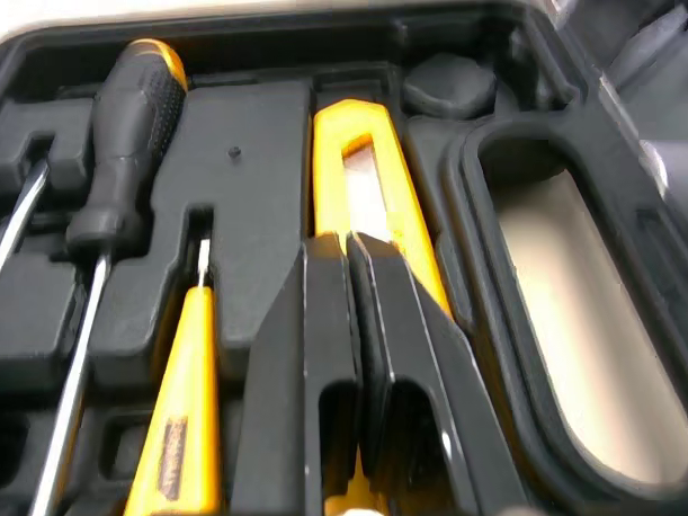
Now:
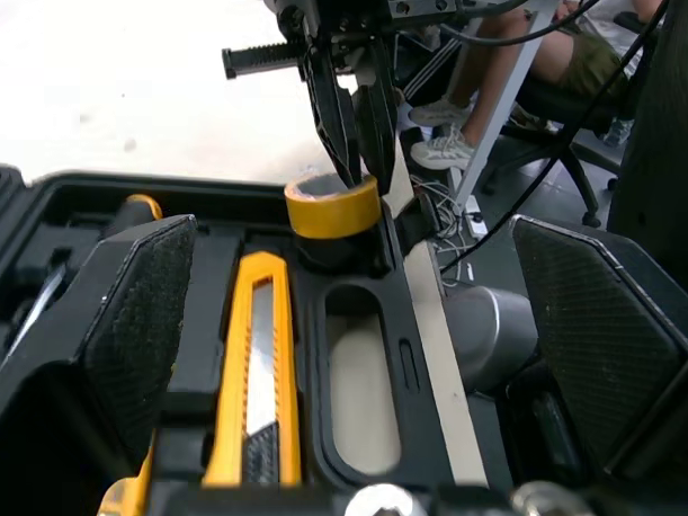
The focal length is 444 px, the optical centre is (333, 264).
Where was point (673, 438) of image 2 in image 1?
on the gripper
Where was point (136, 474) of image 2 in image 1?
on the gripper
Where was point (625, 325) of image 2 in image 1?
on the gripper
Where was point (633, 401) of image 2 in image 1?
on the gripper
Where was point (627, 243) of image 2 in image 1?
on the gripper
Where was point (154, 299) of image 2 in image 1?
on the gripper
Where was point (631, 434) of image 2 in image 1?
on the gripper
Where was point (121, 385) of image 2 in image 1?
on the gripper
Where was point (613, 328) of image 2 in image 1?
on the gripper
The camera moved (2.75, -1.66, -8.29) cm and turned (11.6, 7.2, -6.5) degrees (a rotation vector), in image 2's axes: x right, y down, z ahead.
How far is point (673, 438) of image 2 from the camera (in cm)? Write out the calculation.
Same point in image 1: it moves with the camera, so can't triangulate
Depth by eye ≈ 6.0 cm
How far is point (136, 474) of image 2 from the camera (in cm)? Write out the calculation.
Same point in image 1: it moves with the camera, so can't triangulate
Depth by eye ≈ 7.0 cm
